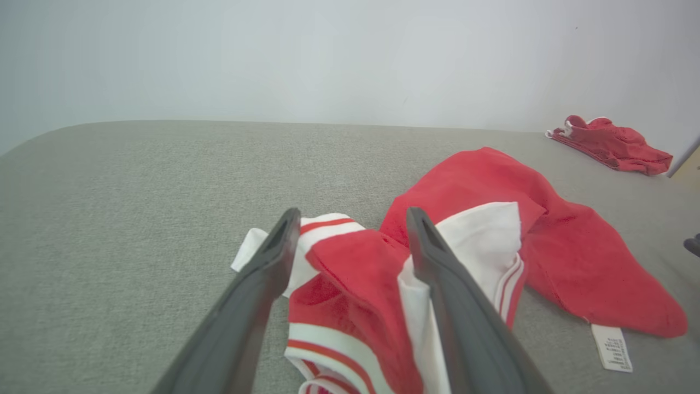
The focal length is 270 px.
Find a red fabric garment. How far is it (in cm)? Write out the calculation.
Position in the image: (613, 144)
Endpoints: (604, 163), (622, 127)
Size in the image = √((622 - 604)² + (163 - 127)²) = 40 px
Real size ≈ 6.5 cm
Depth = focal length × real size / size in the image = 270 × 6.5 / 40 = 43.9 cm
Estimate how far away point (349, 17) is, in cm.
49.0
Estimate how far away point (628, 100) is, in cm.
77.0
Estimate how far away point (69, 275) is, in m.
0.175
